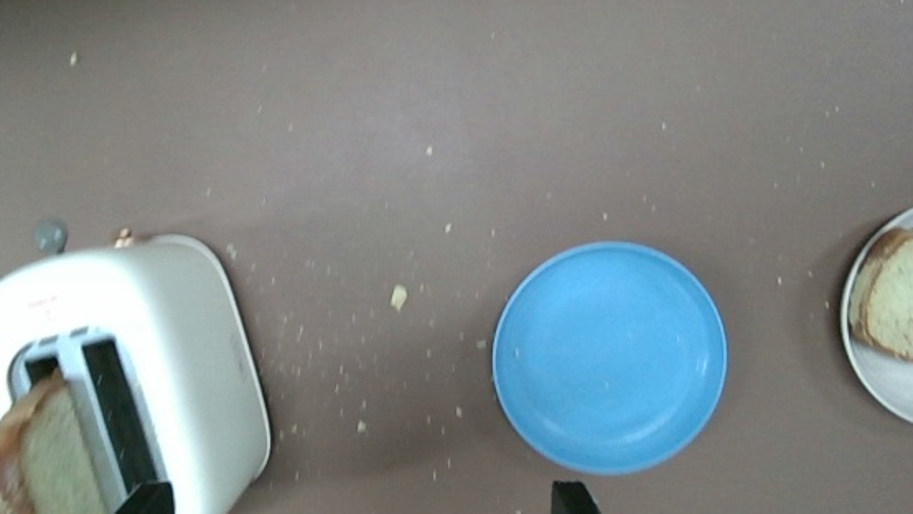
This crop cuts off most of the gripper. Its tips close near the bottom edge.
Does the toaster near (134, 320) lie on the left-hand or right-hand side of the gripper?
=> Left.
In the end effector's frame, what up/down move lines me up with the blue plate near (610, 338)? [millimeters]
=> 47 mm down.
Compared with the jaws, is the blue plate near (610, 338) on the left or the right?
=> Right.
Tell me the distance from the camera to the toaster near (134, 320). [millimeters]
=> ~423 mm.
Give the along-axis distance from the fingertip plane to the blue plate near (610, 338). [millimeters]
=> ~397 mm.
